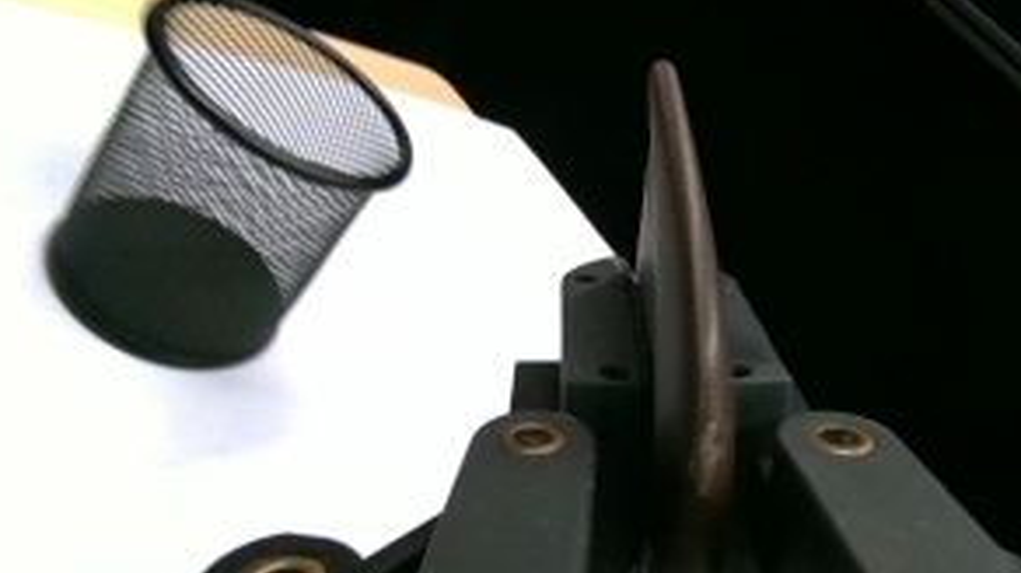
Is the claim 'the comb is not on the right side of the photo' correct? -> no
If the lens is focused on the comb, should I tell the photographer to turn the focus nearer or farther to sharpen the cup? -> farther
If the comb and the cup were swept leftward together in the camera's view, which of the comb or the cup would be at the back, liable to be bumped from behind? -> the comb
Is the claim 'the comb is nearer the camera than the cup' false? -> no
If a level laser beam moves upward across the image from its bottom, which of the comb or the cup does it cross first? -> the comb
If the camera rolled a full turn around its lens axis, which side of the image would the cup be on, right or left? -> left
